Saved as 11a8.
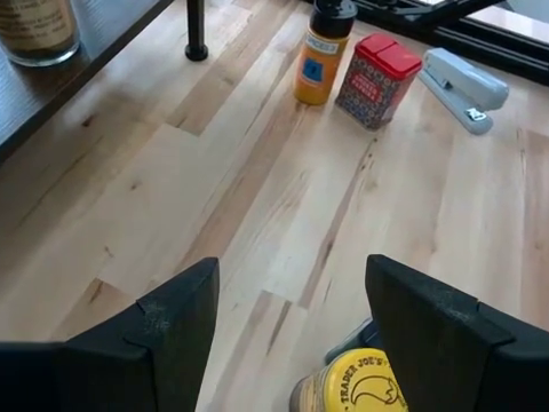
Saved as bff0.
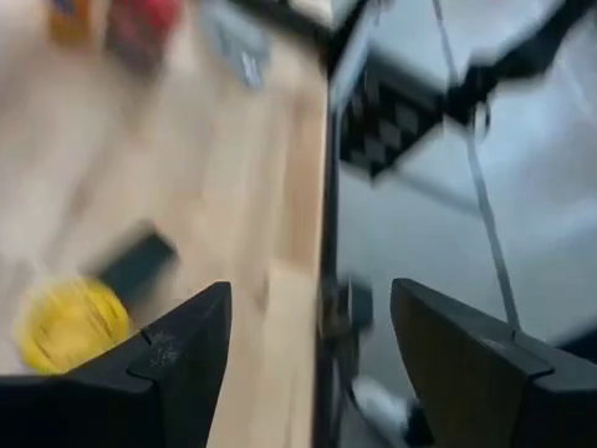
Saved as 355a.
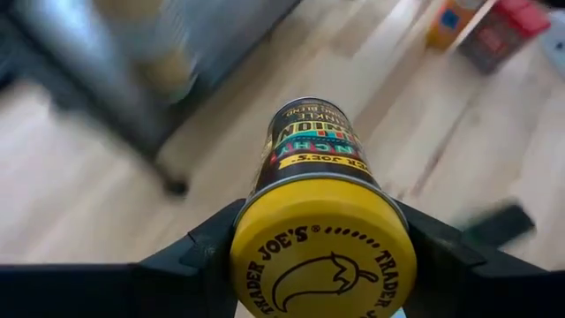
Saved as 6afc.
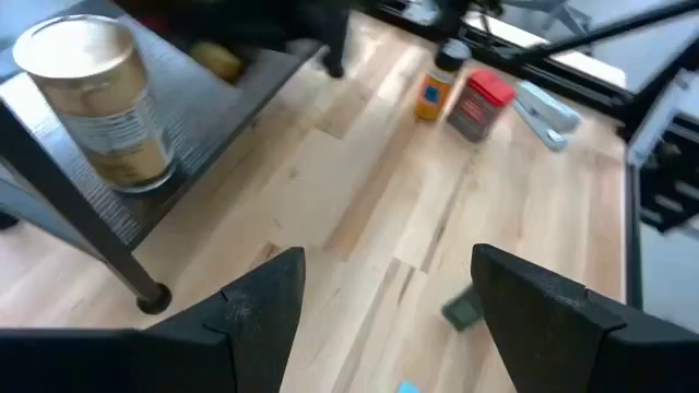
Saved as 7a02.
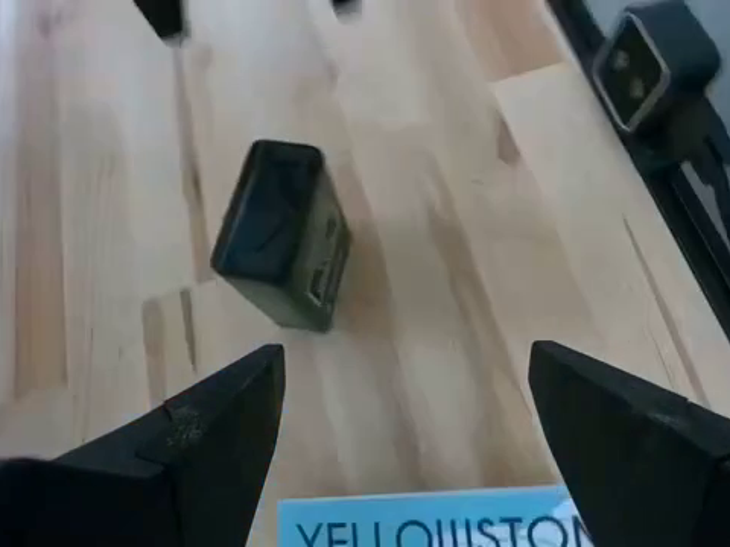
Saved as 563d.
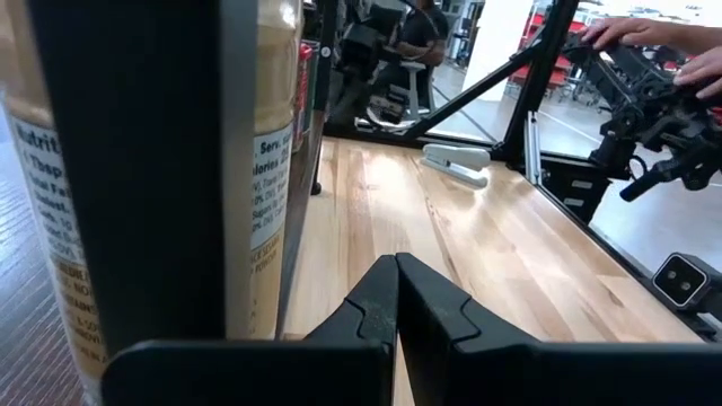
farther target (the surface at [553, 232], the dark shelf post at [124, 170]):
the surface at [553, 232]
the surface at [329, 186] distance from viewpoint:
52 cm
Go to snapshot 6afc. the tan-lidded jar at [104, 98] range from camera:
20 cm
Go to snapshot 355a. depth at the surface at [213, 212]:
32 cm
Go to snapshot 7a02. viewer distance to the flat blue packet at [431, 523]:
20 cm
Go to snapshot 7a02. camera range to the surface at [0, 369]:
27 cm
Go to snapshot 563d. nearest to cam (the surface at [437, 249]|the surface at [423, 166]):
the surface at [437, 249]
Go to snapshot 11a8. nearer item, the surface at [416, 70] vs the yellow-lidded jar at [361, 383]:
the yellow-lidded jar at [361, 383]
